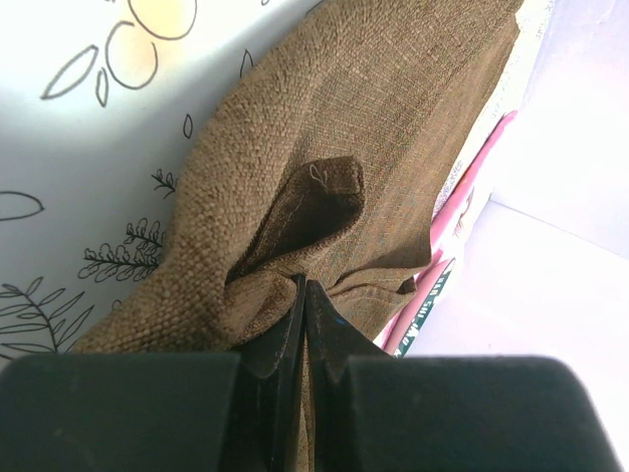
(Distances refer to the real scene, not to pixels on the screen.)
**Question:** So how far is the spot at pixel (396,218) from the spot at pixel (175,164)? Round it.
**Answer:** 16 cm.

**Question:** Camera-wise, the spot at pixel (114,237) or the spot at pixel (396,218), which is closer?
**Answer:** The spot at pixel (114,237).

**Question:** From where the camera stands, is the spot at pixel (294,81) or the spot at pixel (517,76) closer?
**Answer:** The spot at pixel (294,81).

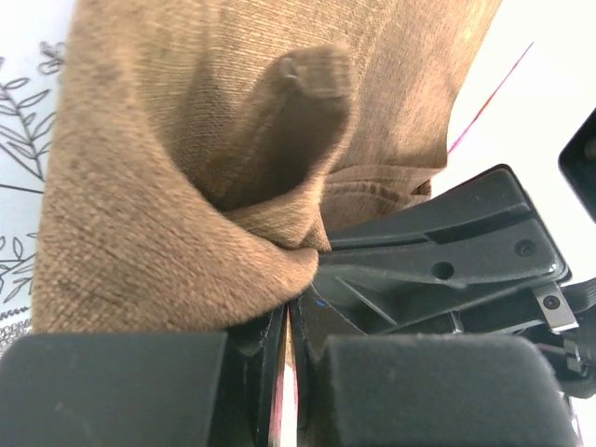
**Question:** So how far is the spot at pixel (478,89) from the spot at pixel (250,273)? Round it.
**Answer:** 32 cm.

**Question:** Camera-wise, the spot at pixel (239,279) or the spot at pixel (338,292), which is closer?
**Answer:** The spot at pixel (239,279).

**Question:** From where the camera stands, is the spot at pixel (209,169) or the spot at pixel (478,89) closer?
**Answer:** The spot at pixel (209,169).

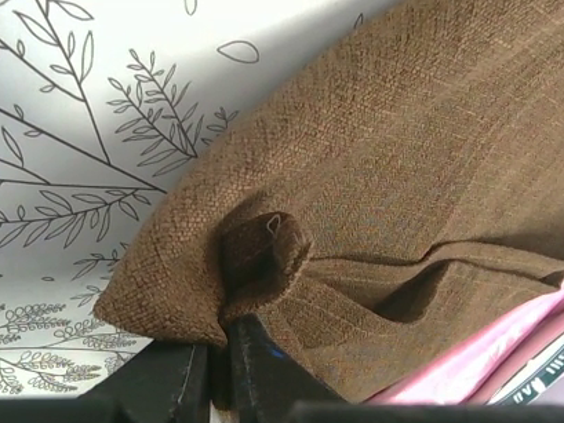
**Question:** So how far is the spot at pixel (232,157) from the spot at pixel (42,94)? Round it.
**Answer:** 4 cm.

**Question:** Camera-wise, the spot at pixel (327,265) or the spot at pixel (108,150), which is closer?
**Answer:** The spot at pixel (108,150).

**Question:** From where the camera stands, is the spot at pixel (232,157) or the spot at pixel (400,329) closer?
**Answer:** The spot at pixel (232,157).

